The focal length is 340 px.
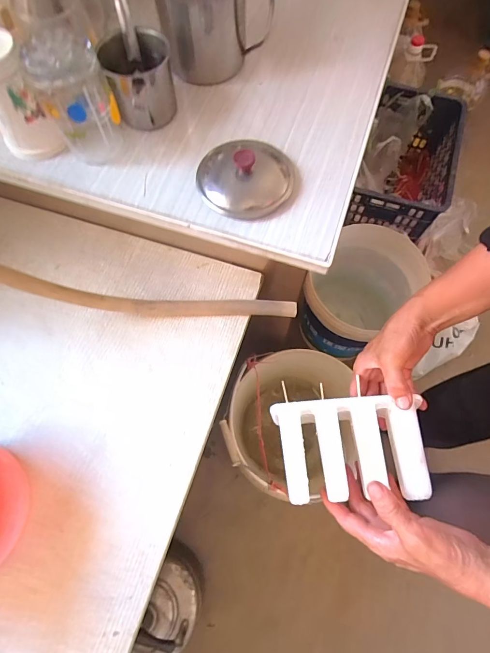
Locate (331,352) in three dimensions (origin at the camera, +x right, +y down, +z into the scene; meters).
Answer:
(0.268, 0.080, 1.068)

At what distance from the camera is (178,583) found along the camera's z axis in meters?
0.815

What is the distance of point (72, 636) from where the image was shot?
1.213 feet

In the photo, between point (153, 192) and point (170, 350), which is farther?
point (170, 350)

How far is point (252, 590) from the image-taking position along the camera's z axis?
952 mm

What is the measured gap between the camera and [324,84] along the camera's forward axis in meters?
0.437

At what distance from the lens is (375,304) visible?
3.963 ft

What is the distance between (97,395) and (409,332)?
39.9cm

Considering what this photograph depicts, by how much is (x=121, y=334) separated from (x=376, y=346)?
343 mm

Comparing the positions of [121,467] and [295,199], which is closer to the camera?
[295,199]

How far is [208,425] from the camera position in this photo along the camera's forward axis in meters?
0.446

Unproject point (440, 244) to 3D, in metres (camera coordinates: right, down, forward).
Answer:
(0.706, -0.298, 1.243)

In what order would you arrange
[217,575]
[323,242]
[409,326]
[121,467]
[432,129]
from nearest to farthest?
[323,242], [409,326], [121,467], [217,575], [432,129]

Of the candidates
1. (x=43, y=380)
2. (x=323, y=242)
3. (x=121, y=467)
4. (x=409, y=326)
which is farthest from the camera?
(x=43, y=380)

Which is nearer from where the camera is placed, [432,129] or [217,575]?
[217,575]

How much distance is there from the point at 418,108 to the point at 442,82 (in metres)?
0.195

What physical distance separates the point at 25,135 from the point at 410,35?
1.579 meters

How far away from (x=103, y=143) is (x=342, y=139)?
0.880 feet

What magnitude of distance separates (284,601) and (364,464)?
86.6cm

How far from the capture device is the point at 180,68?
42.4 cm

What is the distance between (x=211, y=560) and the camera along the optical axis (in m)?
0.936

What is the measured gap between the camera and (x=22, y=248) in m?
0.545

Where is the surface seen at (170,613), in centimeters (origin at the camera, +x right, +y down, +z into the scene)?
(-17.1, 65.6, 78.7)
